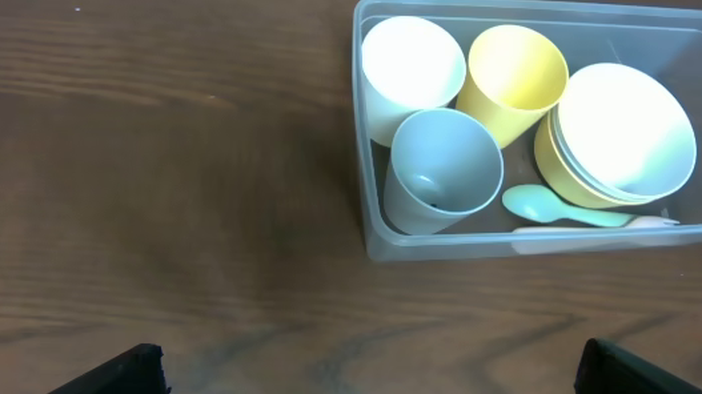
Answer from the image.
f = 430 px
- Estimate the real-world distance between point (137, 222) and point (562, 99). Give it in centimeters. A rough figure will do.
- 34 cm
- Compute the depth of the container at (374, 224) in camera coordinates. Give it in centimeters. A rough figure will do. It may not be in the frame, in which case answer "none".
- 25 cm
